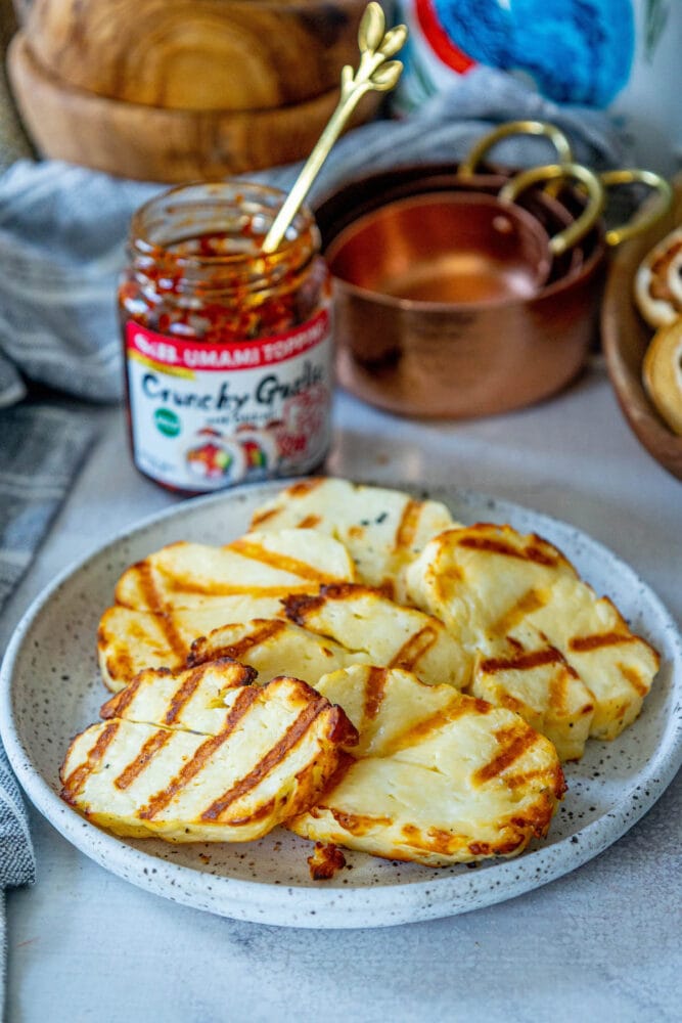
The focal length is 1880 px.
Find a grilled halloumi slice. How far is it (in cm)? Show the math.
Location: (209, 764)
Opposite edges: (63, 785), (354, 734)
Size in pixels = √((354 - 63)² + (785 - 734)²) = 295 px
Physical size ≈ 8.5 cm
Depth = focal length · physical size / size in pixels = 1880 · 8.5 / 295 = 54.2 cm
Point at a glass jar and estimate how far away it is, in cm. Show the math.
Location: (226, 338)
Opposite edges: (217, 184), (232, 482)
Size in pixels = √((232 - 217)² + (482 - 184)²) = 298 px
Physical size ≈ 10.6 cm
Depth = focal length · physical size / size in pixels = 1880 · 10.6 / 298 = 66.9 cm
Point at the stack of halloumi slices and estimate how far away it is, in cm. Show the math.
Location: (352, 683)
Opposite edges: (74, 741), (654, 659)
Size in pixels = √((654 - 74)² + (741 - 659)²) = 586 px
Physical size ≈ 17.7 cm
Depth = focal length · physical size / size in pixels = 1880 · 17.7 / 586 = 56.8 cm
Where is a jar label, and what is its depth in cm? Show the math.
Location: (229, 404)
Opposite edges: (131, 416), (331, 394)
Size in pixels = √((331 - 131)² + (416 - 394)²) = 201 px
Physical size ≈ 7.2 cm
Depth = focal length · physical size / size in pixels = 1880 · 7.2 / 201 = 67.3 cm
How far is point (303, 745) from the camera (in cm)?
53.2
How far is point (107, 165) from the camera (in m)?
0.774
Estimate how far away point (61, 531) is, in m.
0.704
